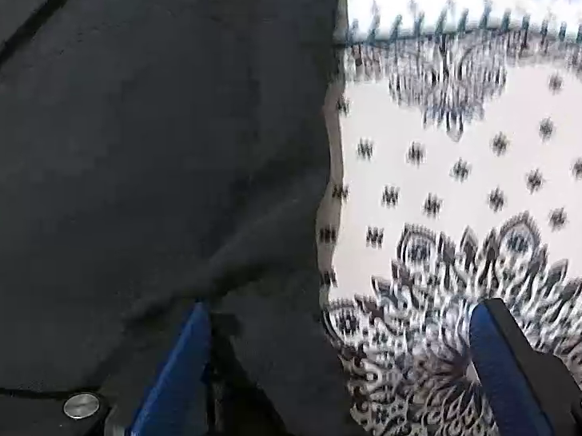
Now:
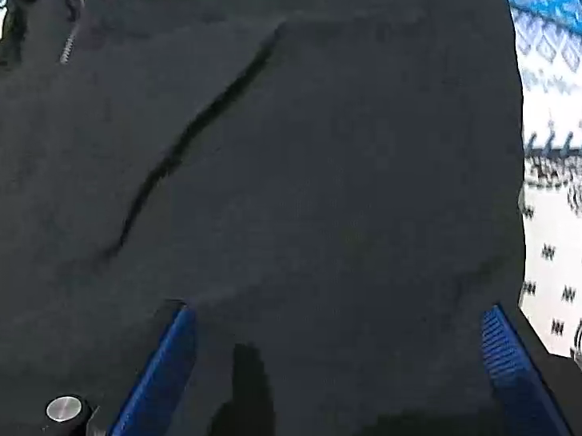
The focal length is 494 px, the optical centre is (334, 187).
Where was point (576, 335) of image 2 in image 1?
[400, 246]
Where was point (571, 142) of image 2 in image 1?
[399, 27]
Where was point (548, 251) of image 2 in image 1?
[365, 149]
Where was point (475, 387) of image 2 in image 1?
[230, 303]
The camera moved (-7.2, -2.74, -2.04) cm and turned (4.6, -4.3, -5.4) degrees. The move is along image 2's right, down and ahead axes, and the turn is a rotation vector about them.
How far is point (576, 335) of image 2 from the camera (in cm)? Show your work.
In image 1: (400, 246)
Lens distortion: too large to triangulate
Depth by eye ≈ 18.9 cm
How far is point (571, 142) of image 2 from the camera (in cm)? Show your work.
In image 1: (399, 27)
Lens distortion: too large to triangulate
Depth by eye ≈ 23.5 cm
